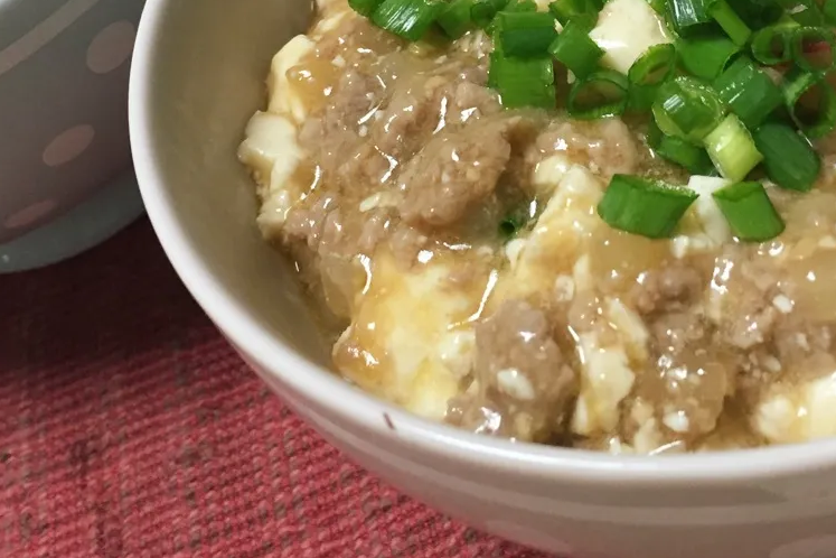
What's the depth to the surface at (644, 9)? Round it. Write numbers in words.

Twenty-six centimetres

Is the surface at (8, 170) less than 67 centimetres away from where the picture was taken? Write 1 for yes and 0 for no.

1

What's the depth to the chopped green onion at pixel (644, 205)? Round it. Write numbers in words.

Twenty-three centimetres

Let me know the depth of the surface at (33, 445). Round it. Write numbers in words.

Twenty-nine centimetres

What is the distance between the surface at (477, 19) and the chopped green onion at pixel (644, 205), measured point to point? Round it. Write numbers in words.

Six centimetres

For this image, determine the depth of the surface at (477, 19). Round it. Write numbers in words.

Twenty-seven centimetres

